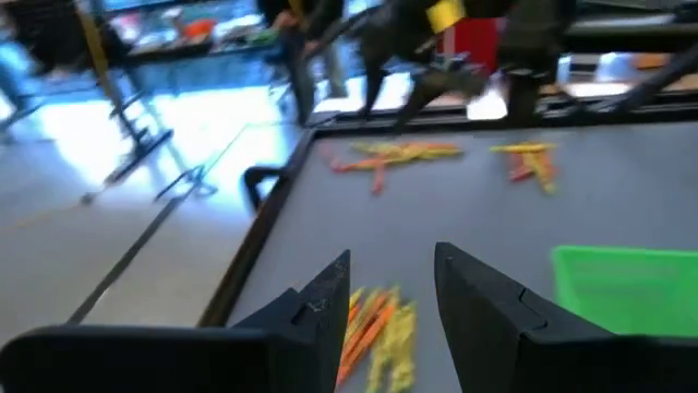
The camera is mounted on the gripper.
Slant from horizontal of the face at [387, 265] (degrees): 0
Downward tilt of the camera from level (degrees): 38
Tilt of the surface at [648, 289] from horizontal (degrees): 78
